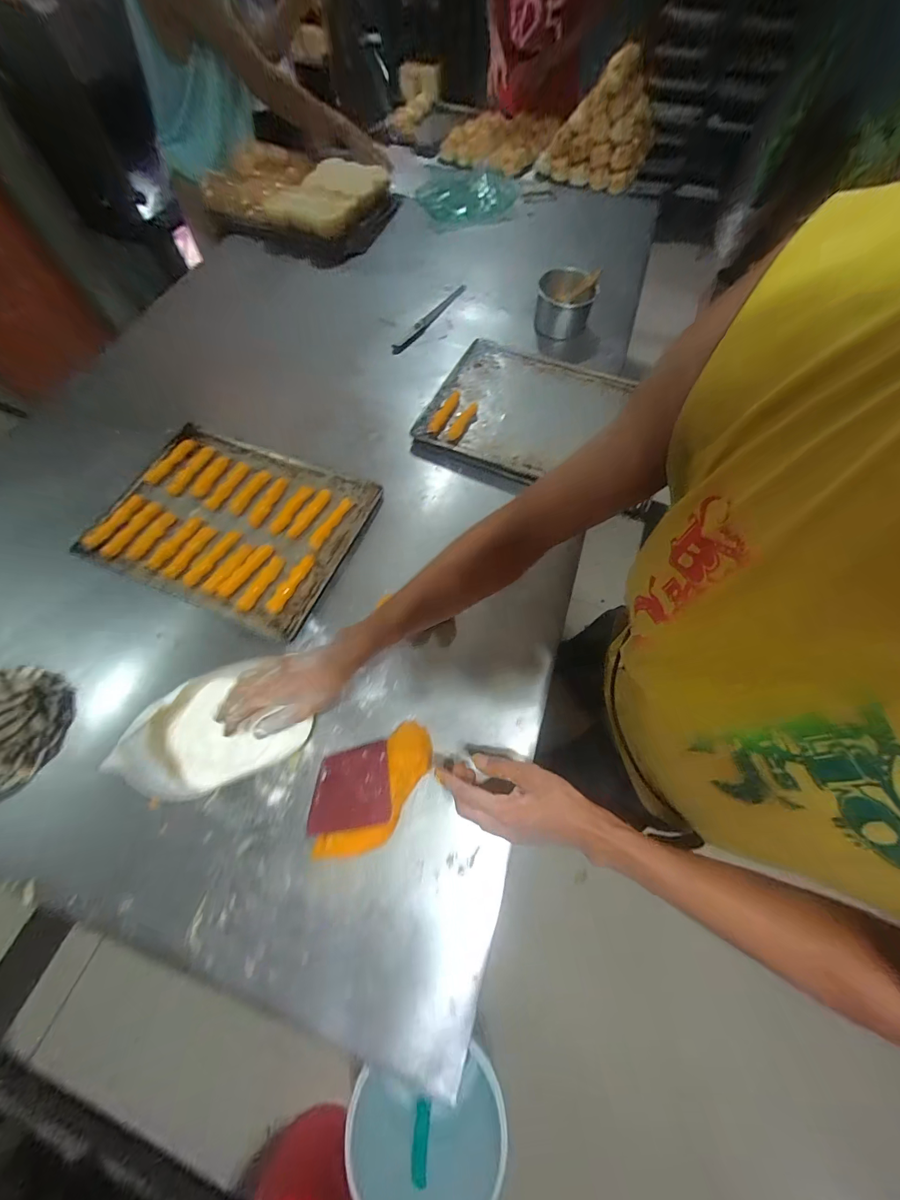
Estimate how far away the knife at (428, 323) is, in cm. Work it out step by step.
Edges: (393, 354), (463, 285)
Actual size across the view ≈ 24.2 cm
Size in the image = √((463 − 393)² + (354 − 285)²) = 98 px
Focal length ≈ 380 px
Depth = focal length × actual size / size in the image = 380 × 24.2 / 98 = 93.8 cm
